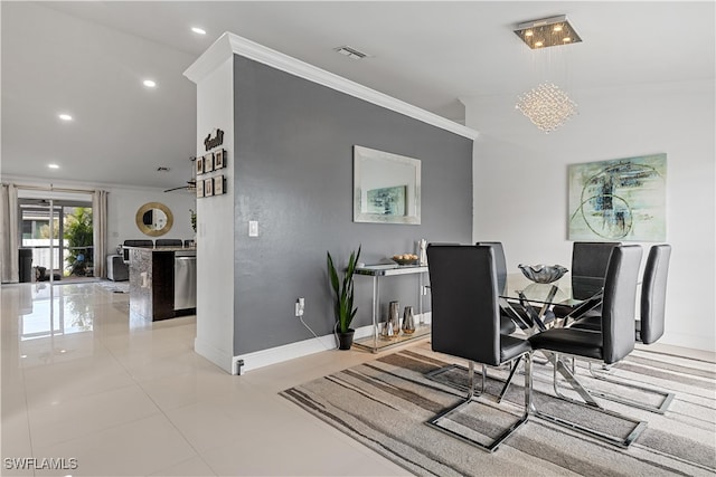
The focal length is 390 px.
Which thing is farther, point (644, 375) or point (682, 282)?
point (682, 282)

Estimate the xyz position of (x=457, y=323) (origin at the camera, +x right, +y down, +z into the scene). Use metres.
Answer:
(0.56, 0.48, 2.21)

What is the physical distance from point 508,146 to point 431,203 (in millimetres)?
1335

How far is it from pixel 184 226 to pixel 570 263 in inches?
402

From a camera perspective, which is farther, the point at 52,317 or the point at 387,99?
the point at 52,317

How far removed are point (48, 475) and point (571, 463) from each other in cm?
237

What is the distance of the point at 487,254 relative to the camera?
6.69 feet

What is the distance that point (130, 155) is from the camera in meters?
7.80

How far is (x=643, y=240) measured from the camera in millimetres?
4125

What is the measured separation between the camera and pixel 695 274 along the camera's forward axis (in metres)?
3.86

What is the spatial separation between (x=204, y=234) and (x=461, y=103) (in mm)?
3760

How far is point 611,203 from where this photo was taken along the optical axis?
4.32 meters

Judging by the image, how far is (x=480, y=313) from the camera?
210cm

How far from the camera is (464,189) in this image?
5449 millimetres

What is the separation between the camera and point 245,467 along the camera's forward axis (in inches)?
70.8

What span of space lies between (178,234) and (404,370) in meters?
9.96

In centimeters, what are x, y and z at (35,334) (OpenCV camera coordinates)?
(-340, 101, 414)

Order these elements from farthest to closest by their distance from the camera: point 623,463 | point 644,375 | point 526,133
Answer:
point 526,133
point 644,375
point 623,463

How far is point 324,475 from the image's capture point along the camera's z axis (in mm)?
1748

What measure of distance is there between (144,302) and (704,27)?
617 cm

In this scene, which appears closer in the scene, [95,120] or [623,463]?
[623,463]

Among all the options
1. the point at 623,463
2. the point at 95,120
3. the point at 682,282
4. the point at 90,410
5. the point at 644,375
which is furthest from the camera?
the point at 95,120

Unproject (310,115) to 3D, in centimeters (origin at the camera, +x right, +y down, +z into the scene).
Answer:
(-43, -111, 355)
